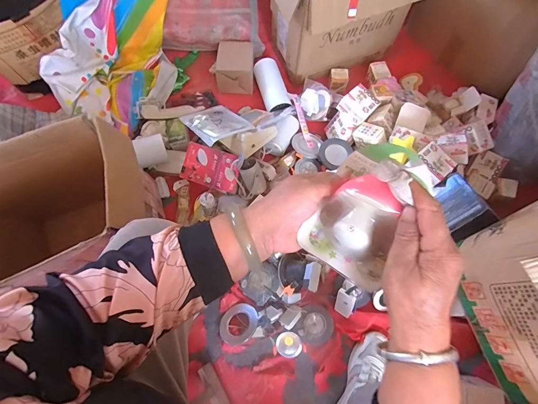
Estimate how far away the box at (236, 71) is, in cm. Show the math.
Endpoints: (234, 41), (234, 93)
Physical size ≈ 16.4 cm
Size in the image = 93 - 41 = 52 px
Focal length ≈ 310 px
Distance from the camera = focal length * physical size / size in the image = 310 * 16.4 / 52 = 97.8 cm
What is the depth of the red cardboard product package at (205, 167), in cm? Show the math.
Endpoints: (184, 158), (237, 177)
Physical size ≈ 15.3 cm
Size in the image = sqrt((237 - 184)^2 + (177 - 158)^2) = 56 px
Distance from the camera = focal length * physical size / size in the image = 310 * 15.3 / 56 = 84.7 cm
